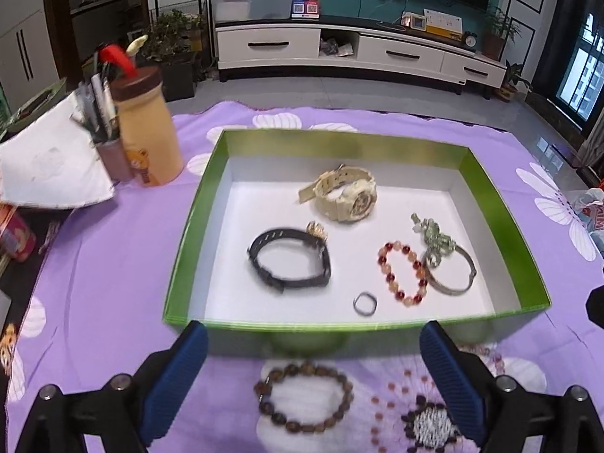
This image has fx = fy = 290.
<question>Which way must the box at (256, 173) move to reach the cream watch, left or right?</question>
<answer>right</answer>
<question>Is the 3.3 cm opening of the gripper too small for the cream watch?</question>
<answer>Yep.</answer>
